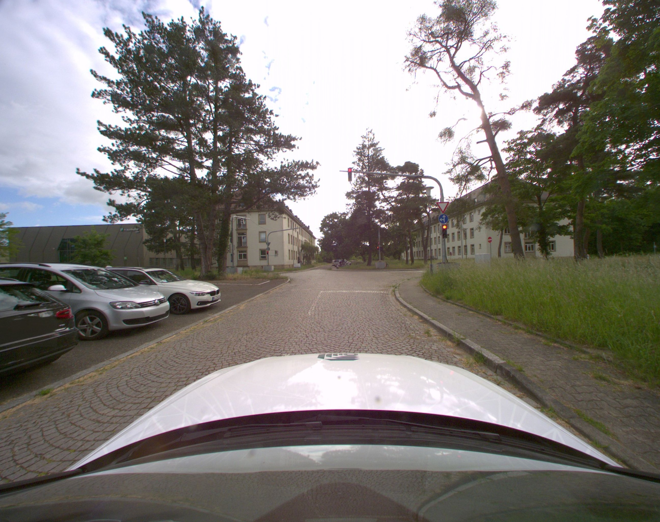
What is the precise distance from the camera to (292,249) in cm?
5727

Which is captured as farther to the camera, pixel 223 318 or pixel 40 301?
pixel 223 318

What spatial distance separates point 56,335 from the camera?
11.5ft

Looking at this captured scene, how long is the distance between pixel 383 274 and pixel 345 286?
36.7ft

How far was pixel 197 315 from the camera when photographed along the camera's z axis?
25.4 feet

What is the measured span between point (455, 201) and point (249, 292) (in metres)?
16.0

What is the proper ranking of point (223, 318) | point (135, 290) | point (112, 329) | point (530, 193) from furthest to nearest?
point (530, 193) → point (223, 318) → point (135, 290) → point (112, 329)

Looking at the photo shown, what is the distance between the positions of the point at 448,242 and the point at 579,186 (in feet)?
169

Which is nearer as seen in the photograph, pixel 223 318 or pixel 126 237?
pixel 223 318

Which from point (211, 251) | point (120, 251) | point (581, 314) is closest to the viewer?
point (581, 314)

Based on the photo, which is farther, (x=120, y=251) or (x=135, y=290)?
(x=120, y=251)

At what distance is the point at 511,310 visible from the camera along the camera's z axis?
5328mm

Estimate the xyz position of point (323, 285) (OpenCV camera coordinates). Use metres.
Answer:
(-0.72, 1.62, 15.81)

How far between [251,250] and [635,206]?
160ft

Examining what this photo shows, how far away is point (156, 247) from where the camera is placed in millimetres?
40126

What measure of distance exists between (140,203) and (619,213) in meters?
32.1

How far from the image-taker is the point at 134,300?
5606mm

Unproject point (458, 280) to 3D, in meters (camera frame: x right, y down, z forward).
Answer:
(4.38, 0.73, 8.74)

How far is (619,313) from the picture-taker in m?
3.61

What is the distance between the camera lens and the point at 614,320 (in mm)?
3694

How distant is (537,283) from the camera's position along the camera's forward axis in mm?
5818

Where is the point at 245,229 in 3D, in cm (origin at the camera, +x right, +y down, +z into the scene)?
(-1773, -601, 4922)

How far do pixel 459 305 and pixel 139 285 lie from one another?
9017mm
